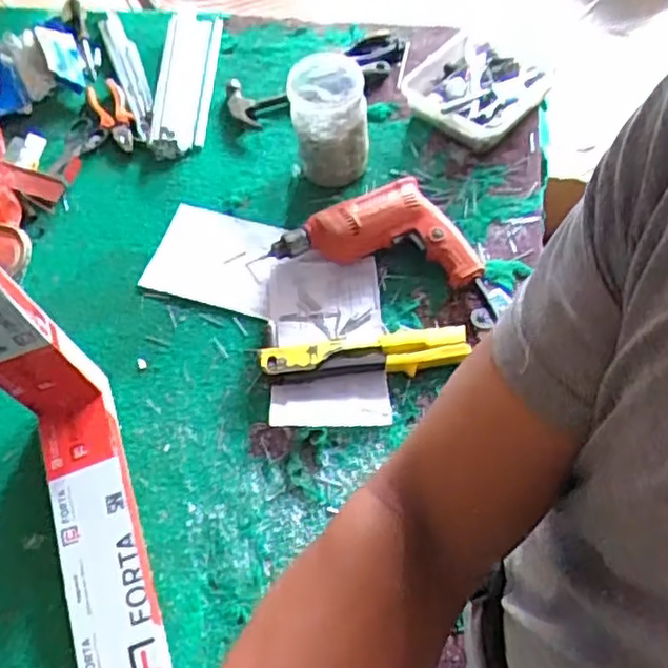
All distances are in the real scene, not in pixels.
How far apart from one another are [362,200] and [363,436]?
1.027 feet

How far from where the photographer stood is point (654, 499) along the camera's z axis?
0.250 meters

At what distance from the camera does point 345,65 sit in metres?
1.026

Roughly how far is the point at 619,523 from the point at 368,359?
1.914ft

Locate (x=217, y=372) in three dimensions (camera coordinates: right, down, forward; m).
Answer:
(-0.143, 0.048, 0.880)

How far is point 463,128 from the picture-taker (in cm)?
102.6

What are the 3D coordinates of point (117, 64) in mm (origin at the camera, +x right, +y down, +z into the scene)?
(-352, -437, 1163)

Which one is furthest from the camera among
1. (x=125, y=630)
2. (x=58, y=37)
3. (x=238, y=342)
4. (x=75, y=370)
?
(x=58, y=37)

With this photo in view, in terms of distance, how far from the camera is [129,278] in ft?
3.218

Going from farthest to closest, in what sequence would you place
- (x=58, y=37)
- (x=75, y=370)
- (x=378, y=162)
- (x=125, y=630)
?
1. (x=58, y=37)
2. (x=378, y=162)
3. (x=75, y=370)
4. (x=125, y=630)

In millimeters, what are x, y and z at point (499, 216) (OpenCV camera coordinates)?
(226, -161, 974)

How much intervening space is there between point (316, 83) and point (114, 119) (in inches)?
12.68

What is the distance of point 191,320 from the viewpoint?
0.926m

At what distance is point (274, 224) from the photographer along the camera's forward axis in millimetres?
1018

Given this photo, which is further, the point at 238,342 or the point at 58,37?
the point at 58,37

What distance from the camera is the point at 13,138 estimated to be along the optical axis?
1.072 metres

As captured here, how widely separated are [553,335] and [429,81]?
0.870 meters

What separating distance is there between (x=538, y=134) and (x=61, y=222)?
0.707 metres

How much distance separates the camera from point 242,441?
83.3 centimetres

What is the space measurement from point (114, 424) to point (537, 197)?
2.068 ft

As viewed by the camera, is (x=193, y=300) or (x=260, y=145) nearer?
(x=193, y=300)

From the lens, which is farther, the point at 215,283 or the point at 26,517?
the point at 215,283

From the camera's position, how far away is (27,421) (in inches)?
33.75
